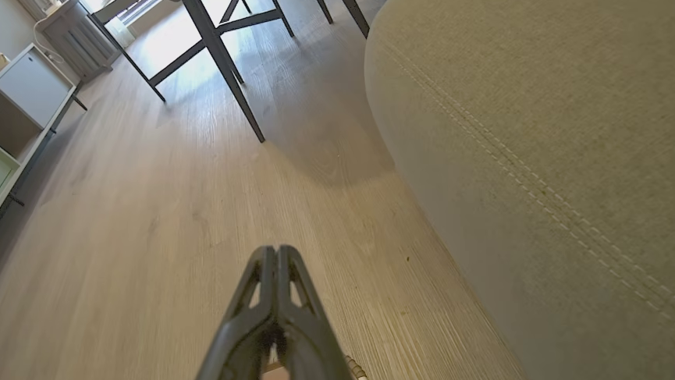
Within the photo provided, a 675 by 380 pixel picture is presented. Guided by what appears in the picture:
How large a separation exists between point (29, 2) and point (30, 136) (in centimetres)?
198.3

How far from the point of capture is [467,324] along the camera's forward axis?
1.766ft

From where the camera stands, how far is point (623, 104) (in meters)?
0.240

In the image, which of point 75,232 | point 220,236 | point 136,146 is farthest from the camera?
point 136,146

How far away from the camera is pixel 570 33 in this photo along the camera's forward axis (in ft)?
0.915

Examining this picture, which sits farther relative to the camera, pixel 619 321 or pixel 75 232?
pixel 75 232

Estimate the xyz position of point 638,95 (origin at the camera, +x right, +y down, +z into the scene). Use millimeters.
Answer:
(165, -52, 237)

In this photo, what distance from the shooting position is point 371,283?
0.635 metres

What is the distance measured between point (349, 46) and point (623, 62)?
1057 millimetres

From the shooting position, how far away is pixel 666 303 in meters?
0.201

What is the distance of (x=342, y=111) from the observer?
3.299 ft

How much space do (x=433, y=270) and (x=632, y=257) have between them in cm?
40.1

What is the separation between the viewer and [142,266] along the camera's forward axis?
0.949m

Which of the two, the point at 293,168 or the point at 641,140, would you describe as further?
the point at 293,168

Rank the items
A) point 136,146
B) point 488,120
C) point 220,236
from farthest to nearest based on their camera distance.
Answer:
point 136,146 > point 220,236 > point 488,120

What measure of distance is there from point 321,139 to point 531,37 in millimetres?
688

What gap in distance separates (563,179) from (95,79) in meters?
3.784

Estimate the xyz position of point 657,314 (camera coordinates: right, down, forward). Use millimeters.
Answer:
(150, 59, 203)

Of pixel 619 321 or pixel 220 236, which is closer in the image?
pixel 619 321

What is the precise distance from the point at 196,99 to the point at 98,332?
1045 mm

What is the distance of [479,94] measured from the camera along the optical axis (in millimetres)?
306

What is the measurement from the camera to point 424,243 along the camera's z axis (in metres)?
0.646

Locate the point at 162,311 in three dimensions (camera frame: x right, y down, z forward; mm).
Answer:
(-389, 274, 803)
